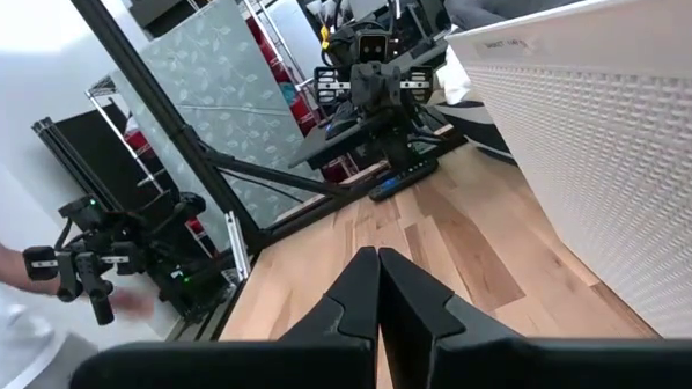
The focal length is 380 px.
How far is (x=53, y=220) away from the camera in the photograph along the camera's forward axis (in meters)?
2.560

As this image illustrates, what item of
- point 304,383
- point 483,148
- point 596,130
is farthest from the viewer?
point 483,148

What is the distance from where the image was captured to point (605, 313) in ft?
0.872

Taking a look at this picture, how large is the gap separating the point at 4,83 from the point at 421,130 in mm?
3191

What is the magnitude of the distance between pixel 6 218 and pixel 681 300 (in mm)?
3413

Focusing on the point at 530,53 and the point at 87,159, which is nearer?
the point at 530,53

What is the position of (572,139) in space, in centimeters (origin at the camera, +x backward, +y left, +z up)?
(-19.2, -11.6, 2.8)

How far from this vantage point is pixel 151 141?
2429 mm

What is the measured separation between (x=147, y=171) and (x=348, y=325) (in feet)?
9.452

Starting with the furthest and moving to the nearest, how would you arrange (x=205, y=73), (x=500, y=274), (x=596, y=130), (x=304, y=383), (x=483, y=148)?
(x=205, y=73), (x=483, y=148), (x=500, y=274), (x=596, y=130), (x=304, y=383)

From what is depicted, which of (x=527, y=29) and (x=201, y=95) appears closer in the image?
(x=527, y=29)

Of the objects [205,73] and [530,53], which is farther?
[205,73]

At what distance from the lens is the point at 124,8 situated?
10.866ft

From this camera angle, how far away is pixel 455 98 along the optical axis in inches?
19.69

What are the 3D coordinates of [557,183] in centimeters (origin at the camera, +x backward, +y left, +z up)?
(-26.0, -14.7, 0.8)

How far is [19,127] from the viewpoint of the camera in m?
2.592

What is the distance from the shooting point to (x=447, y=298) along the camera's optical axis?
73 mm

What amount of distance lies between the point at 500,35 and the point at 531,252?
0.243 metres

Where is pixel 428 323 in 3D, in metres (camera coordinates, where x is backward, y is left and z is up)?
(-0.063, -0.014, -0.022)

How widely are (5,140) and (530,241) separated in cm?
330.5

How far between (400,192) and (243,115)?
1.877 meters

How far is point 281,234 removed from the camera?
0.820 m

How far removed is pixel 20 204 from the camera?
251.8cm
